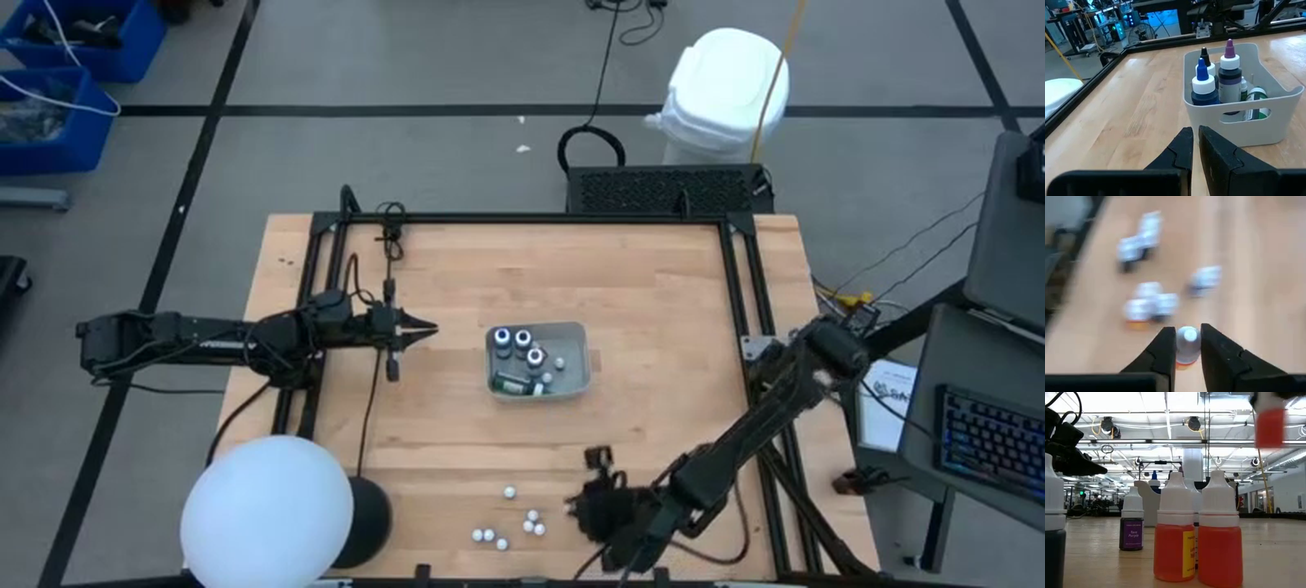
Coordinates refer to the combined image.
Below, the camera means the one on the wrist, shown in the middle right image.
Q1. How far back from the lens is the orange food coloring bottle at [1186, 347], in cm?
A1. 9.7 cm

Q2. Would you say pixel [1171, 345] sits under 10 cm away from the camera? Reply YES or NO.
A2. YES

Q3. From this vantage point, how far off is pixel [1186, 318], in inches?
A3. 9.0 in

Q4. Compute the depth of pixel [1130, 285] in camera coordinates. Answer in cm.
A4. 23.2 cm

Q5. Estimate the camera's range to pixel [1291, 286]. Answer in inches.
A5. 11.2 in

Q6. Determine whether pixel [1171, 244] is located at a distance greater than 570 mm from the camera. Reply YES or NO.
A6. NO

